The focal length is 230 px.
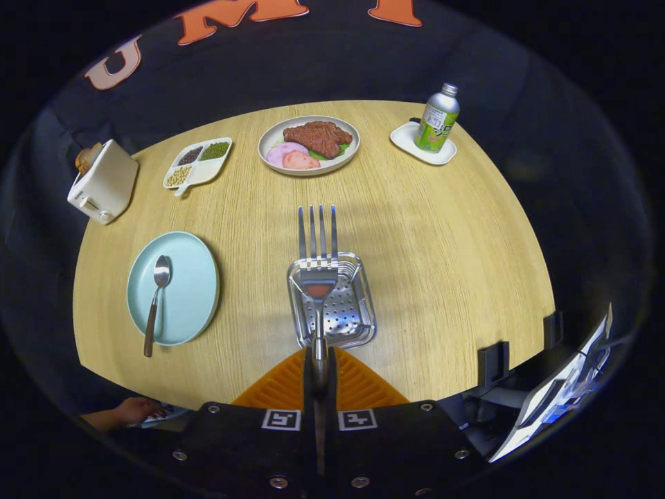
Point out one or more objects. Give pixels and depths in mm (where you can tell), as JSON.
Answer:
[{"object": "metal fork", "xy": [319, 287]}, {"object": "spoon", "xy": [161, 281], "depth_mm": 307}, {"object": "light blue plate", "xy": [190, 277], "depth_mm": 315}, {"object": "white toaster", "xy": [102, 181]}, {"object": "bottle", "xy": [438, 119], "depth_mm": 316}, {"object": "perforated metal cutlery holder", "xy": [350, 319], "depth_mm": 283}]

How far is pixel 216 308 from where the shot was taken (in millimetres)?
303

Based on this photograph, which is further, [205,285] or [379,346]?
[205,285]

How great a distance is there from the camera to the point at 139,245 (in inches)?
13.96

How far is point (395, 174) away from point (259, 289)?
328 mm

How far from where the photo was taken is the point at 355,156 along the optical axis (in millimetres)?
414

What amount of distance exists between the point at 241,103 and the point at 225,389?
84.6 centimetres

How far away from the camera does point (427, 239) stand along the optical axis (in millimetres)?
333

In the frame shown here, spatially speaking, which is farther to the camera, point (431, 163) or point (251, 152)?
point (251, 152)

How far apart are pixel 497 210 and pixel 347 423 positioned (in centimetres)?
46.3

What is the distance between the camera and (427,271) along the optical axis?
12.31 inches

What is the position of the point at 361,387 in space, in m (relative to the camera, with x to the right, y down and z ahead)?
(0.015, 0.074, 0.087)

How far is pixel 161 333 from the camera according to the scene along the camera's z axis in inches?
10.78

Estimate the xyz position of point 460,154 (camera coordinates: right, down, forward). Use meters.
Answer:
(0.293, -0.249, 0.416)

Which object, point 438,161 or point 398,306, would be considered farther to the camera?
point 438,161

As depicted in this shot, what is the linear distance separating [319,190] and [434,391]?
41.3 cm

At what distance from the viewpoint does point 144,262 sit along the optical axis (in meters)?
0.315

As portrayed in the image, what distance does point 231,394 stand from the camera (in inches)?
9.85
